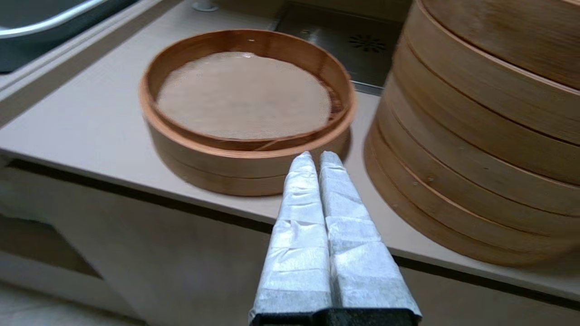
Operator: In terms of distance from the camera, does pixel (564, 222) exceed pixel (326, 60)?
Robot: no
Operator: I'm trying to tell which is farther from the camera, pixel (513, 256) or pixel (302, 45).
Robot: pixel (302, 45)
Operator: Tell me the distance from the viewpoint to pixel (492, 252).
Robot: around 266mm
